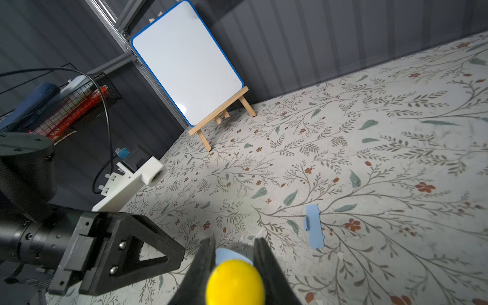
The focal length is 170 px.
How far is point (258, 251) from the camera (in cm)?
7.6
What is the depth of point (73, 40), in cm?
63.8
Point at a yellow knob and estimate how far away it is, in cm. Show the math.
Pixel: (234, 285)
Opposite edges: (207, 282), (262, 282)
Span in pixels = 262 - 207 = 55 px
Real span ≈ 1.9 cm
Depth = focal length × real span / span in pixels = 170 × 1.9 / 55 = 5.9 cm
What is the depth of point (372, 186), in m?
0.241
